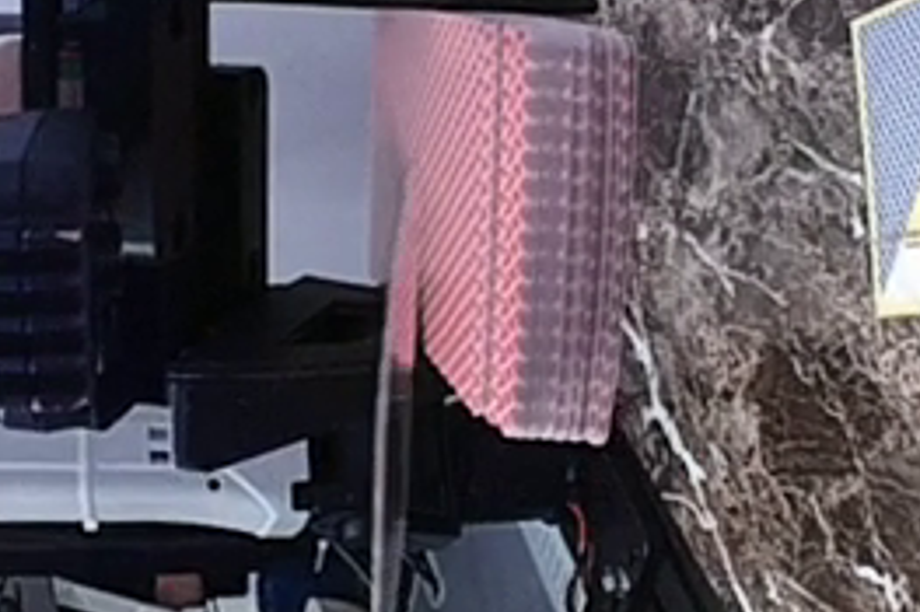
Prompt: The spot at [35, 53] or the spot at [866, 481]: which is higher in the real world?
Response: the spot at [35, 53]

